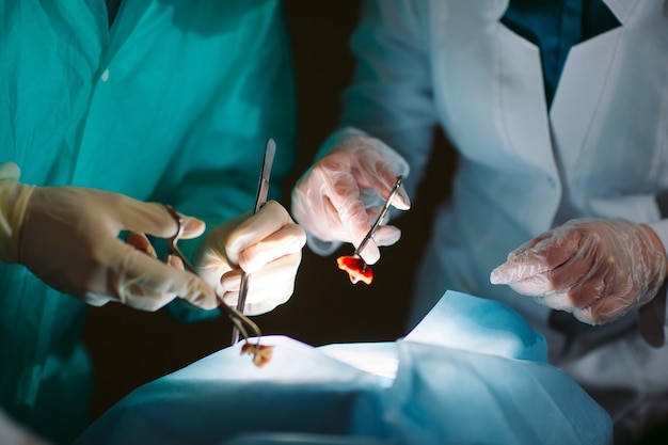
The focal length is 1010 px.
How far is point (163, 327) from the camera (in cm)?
128.3
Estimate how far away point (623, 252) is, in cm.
93.0
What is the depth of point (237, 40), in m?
1.024
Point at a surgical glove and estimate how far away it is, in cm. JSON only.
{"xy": [589, 269], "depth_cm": 92.1}
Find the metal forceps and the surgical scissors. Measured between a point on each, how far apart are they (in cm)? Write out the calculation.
Metal forceps: at (257, 205), depth ≈ 92.5 cm
Surgical scissors: at (223, 306), depth ≈ 79.8 cm
Difference in the image plane ≈ 8.4 cm
Depth difference = 92.5 − 79.8 = 12.7 cm
Straight-line distance = √(difference in the image plane² + depth difference²) = √(8.4² + 12.7²) = 15.2 cm
